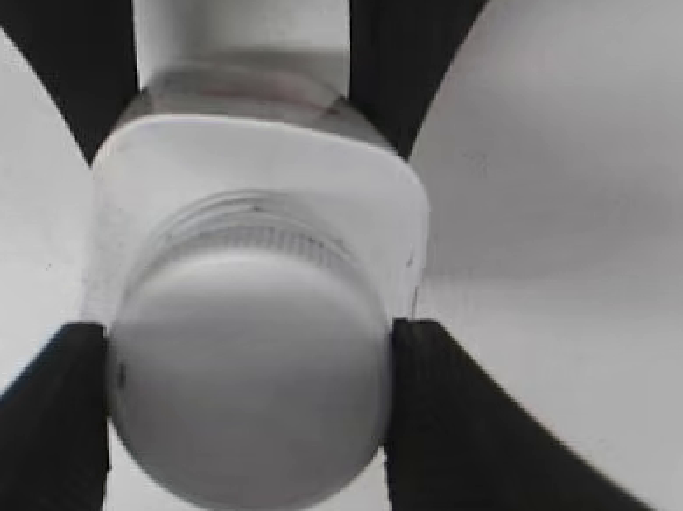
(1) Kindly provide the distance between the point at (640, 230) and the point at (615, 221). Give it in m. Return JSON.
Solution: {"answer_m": 0.007}
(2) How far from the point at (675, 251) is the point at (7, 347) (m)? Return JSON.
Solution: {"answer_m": 0.190}
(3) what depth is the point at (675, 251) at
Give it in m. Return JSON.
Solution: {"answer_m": 0.252}
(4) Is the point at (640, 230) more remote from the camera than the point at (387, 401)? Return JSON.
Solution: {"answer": true}
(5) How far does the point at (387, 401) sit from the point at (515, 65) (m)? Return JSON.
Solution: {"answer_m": 0.146}
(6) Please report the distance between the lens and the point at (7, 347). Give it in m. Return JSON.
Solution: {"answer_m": 0.242}
